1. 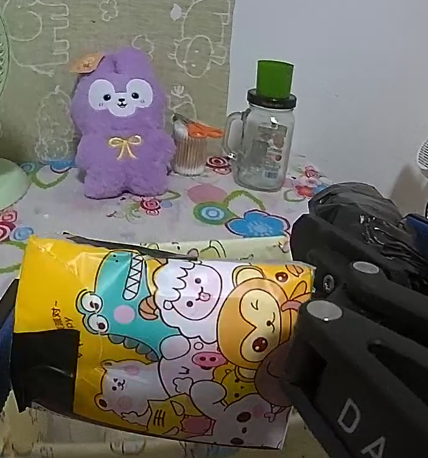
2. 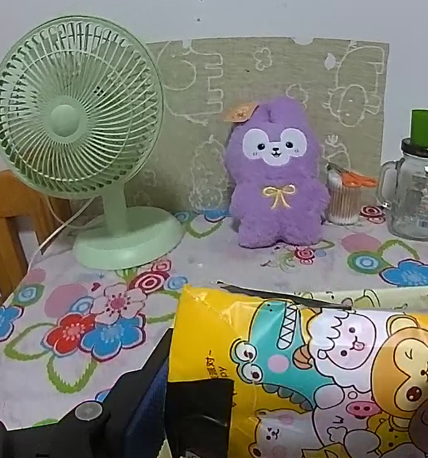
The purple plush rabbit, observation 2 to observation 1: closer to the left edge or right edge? Left edge.
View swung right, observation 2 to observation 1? Yes.
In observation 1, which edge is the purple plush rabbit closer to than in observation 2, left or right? Left.
